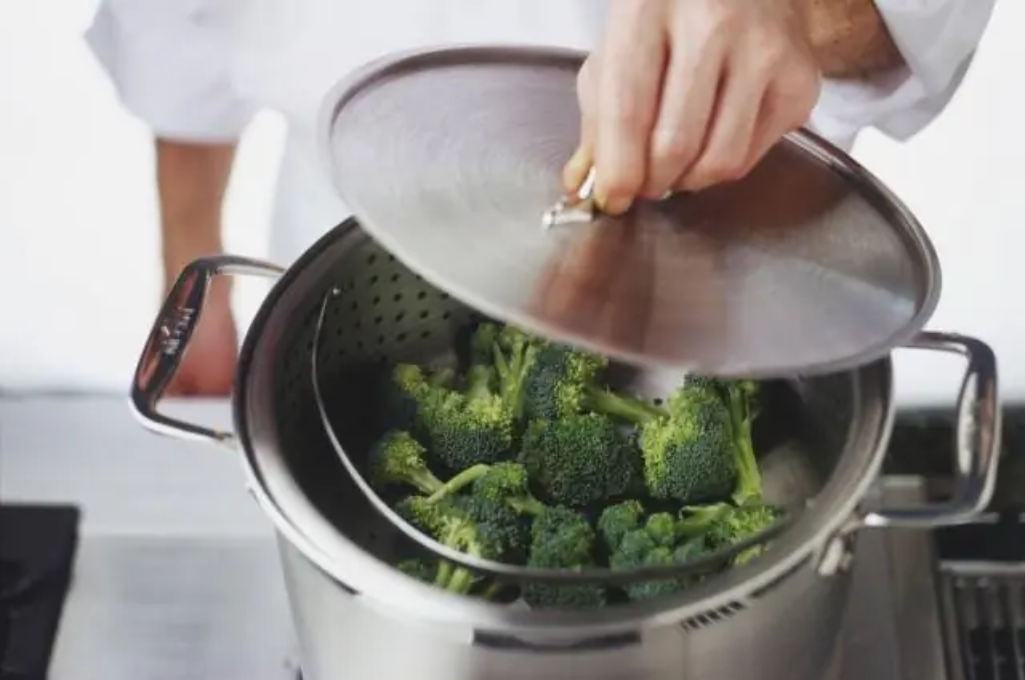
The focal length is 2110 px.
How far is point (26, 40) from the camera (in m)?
1.040
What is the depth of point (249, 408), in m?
0.853
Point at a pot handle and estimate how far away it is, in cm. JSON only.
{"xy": [966, 440], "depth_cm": 88.1}
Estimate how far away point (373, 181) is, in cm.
84.0
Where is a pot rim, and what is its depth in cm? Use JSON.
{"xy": [540, 621], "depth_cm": 79.1}
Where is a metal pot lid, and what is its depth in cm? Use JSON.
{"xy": [633, 268], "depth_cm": 82.8}
